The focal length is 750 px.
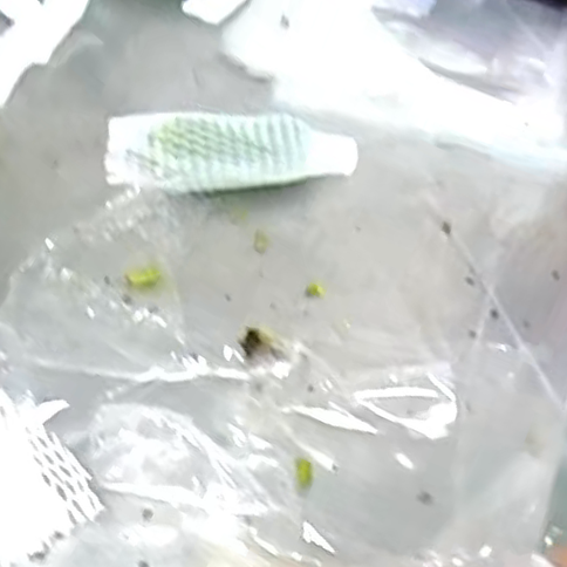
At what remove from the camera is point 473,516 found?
563 millimetres

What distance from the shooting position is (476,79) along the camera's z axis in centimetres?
95.2

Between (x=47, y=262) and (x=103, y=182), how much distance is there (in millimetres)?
136

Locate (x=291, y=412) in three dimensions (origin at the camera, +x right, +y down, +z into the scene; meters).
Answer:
(0.006, 0.103, 0.594)

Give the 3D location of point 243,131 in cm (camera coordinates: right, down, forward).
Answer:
(-4.1, -15.2, 75.2)

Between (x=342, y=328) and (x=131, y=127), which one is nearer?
(x=342, y=328)

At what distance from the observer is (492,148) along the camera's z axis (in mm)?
872

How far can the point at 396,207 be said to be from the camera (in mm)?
796

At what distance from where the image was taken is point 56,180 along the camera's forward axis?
0.795 meters

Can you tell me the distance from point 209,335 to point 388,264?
0.627ft

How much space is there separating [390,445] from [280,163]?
0.315m

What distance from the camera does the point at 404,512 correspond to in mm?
566

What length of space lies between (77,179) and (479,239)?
422mm

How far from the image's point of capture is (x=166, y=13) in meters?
1.039

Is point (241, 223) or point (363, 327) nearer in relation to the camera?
point (363, 327)

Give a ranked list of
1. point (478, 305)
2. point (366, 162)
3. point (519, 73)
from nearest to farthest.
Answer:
point (478, 305)
point (366, 162)
point (519, 73)

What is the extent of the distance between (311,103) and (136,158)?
27.7cm

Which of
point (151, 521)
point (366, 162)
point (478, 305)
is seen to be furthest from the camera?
point (366, 162)

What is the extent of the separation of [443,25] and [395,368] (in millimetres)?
719

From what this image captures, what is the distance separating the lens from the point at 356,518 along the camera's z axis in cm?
56.0

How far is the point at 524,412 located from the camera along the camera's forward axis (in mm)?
615

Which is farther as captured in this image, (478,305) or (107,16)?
(107,16)

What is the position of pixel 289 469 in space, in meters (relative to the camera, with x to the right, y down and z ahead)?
(0.005, 0.141, 0.569)
